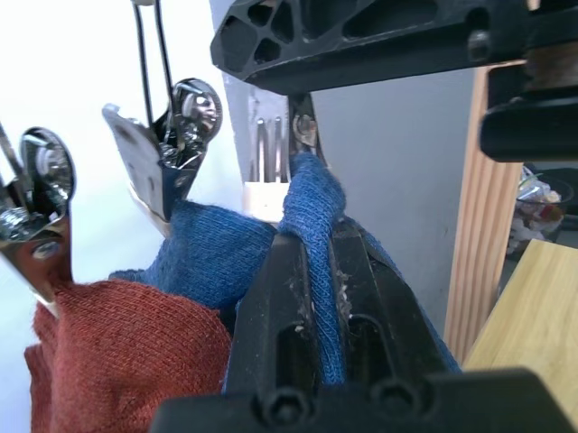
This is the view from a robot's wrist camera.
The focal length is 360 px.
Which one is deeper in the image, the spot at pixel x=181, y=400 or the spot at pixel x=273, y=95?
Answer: The spot at pixel x=273, y=95.
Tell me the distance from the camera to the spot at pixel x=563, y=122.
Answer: Approx. 3.2 inches.
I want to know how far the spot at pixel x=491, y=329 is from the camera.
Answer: Approx. 10.9 inches.
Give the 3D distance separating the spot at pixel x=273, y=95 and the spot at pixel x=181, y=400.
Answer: Approx. 3.5 inches.
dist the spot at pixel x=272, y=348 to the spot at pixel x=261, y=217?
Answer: Approx. 2.3 inches.
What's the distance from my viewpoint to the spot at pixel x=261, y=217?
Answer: Approx. 4.5 inches.
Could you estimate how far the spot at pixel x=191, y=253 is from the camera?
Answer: Approx. 4.3 inches.
